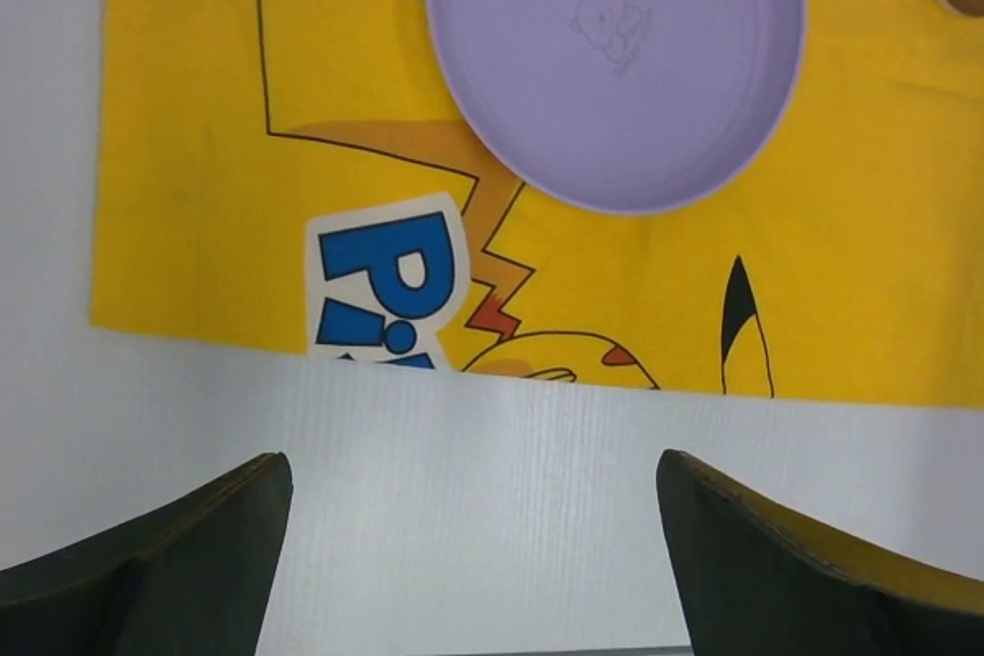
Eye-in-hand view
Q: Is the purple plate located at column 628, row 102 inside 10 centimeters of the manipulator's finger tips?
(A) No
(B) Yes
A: (A)
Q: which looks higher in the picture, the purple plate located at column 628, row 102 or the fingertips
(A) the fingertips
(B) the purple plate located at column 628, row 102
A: (B)
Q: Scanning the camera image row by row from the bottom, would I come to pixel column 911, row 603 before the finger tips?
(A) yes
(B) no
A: (A)
